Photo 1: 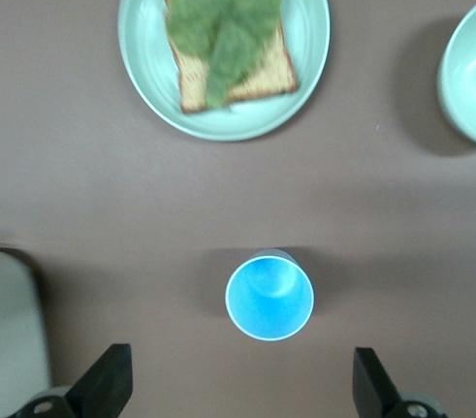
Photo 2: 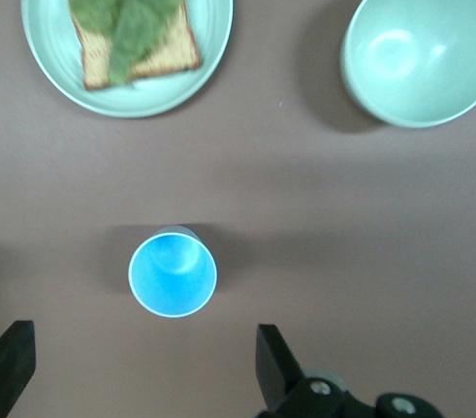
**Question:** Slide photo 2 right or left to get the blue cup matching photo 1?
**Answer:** right

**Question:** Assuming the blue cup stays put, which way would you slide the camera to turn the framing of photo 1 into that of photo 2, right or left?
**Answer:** right

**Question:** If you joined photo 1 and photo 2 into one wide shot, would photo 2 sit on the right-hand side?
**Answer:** yes

